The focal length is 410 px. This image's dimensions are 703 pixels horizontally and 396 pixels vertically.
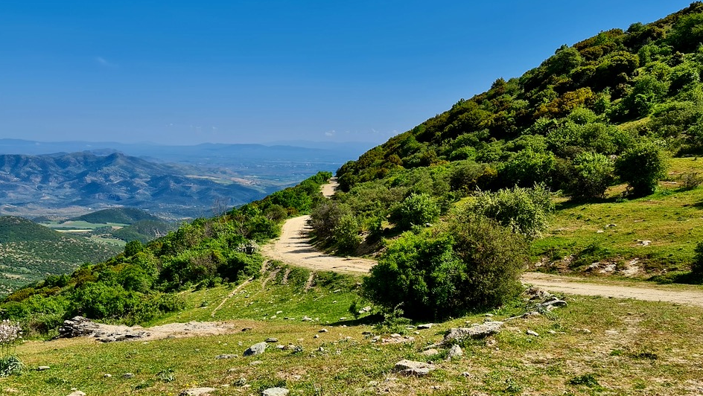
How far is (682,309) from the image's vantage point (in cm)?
2003

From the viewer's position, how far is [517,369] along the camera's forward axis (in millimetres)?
12762

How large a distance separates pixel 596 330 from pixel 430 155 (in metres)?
67.1

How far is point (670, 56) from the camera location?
8248 cm

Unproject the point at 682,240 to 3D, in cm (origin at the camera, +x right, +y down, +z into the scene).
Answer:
(2153, 291, 3013)

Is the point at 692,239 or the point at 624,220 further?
the point at 624,220

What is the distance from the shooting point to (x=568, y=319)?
740 inches

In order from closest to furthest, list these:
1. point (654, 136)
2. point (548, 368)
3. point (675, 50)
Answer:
point (548, 368) < point (654, 136) < point (675, 50)

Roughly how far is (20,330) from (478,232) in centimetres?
2970

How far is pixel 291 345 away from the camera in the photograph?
702 inches

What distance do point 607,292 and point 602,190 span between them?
870 inches

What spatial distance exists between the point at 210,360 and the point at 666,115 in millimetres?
62049

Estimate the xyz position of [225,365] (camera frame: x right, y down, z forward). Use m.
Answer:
(-4.91, 6.50, 15.18)

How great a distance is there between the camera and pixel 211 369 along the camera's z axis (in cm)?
1471

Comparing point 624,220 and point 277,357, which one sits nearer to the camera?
point 277,357

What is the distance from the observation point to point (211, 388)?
40.1 feet

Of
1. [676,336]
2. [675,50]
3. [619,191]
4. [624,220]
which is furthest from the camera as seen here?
[675,50]

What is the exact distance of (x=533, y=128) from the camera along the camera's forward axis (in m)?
73.9

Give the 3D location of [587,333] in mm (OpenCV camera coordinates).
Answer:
(8847, 5209, 16730)

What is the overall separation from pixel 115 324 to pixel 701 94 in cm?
7467

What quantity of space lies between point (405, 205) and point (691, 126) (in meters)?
34.3

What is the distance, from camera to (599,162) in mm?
44899
